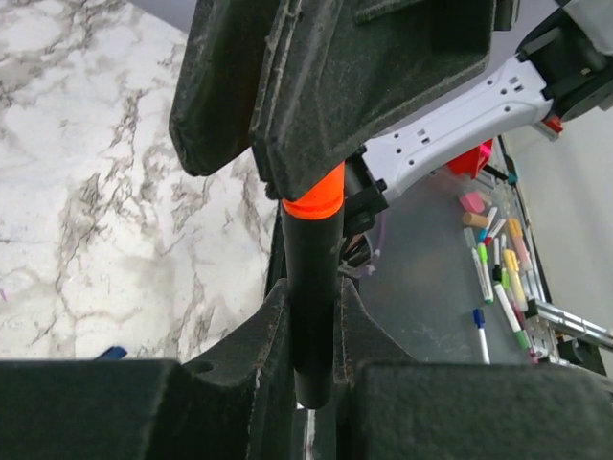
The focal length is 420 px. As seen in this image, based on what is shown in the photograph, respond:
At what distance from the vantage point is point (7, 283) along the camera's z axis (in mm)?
367

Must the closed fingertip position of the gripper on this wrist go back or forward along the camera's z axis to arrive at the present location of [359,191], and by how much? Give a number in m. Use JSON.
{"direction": "forward", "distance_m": 0.293}

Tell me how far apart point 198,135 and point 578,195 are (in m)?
2.868

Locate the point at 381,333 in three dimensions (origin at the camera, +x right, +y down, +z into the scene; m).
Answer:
(0.017, 0.023, 0.093)

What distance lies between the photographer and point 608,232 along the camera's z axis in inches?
85.17

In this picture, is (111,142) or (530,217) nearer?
(111,142)

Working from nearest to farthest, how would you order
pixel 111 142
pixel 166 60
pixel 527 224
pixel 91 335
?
pixel 91 335 → pixel 111 142 → pixel 166 60 → pixel 527 224

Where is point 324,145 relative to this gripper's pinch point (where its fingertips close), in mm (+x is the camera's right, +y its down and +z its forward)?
(0, -36, -71)

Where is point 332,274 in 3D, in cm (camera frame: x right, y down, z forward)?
(0.7, 1.2, 11.4)

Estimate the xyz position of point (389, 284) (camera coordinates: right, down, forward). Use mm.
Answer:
(121, 79, 597)

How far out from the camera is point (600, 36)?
336 mm

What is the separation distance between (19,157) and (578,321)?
931 mm

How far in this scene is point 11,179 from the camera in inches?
16.10

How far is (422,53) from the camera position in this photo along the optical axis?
10.7cm

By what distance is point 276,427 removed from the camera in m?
0.085

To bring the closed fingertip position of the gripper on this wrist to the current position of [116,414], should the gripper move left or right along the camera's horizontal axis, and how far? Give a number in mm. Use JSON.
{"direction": "left", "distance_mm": 18}

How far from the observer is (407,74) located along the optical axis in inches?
4.03

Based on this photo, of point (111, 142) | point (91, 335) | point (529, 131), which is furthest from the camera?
point (529, 131)

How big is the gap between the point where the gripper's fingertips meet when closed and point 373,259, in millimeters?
462

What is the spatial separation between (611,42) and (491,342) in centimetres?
47.1

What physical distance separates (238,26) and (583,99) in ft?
1.370

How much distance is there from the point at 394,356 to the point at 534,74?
16.48 inches

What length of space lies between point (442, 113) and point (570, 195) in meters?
2.520

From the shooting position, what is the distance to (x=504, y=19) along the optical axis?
0.117m

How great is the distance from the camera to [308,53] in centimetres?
6.9

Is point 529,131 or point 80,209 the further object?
point 529,131

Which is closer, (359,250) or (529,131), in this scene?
(359,250)
